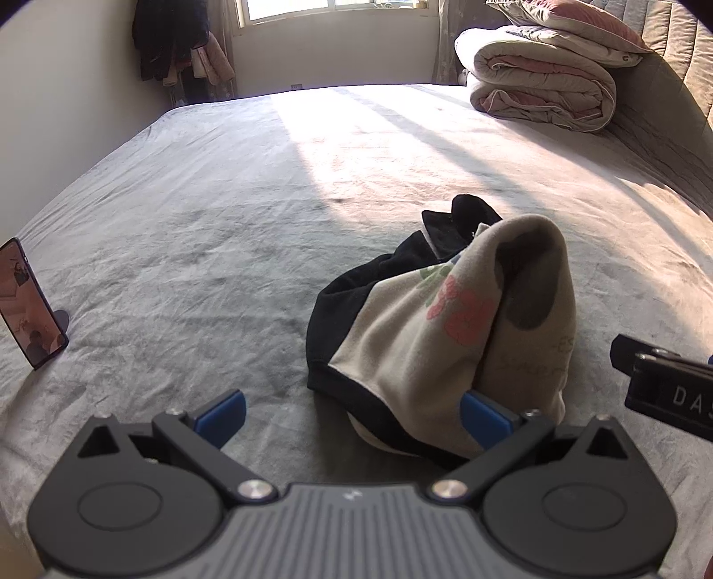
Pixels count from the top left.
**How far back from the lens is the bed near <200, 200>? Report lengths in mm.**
523 millimeters

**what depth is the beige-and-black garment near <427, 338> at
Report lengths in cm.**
16.9 centimeters

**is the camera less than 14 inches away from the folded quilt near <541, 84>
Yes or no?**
no

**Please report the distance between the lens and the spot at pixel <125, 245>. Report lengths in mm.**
451 millimeters

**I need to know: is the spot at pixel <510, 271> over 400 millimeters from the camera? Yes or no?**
no

